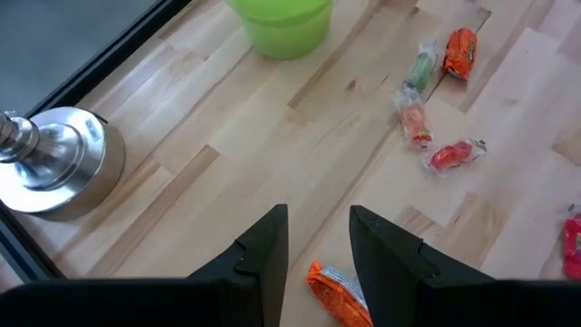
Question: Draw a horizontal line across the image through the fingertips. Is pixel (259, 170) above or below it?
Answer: above

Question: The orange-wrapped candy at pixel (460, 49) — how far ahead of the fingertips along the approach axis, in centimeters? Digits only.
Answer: 27.2

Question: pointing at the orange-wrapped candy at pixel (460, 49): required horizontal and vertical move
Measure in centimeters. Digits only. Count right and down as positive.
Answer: (+18.5, -6.8)

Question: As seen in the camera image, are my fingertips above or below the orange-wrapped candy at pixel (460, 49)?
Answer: below

